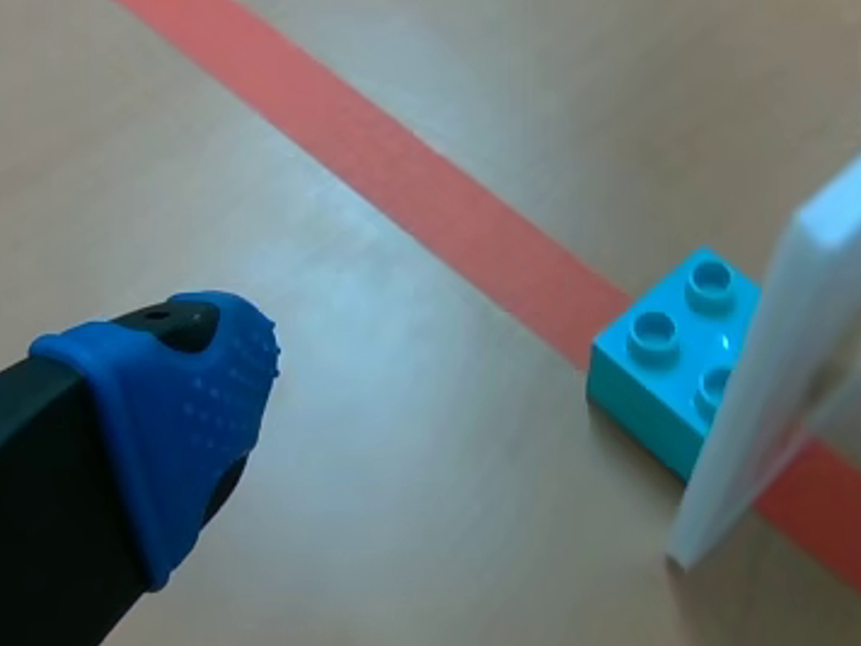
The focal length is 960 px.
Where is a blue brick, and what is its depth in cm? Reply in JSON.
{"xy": [661, 359], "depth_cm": 15.9}
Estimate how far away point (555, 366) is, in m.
0.180
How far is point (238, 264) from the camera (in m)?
0.182
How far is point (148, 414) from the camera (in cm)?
8.9
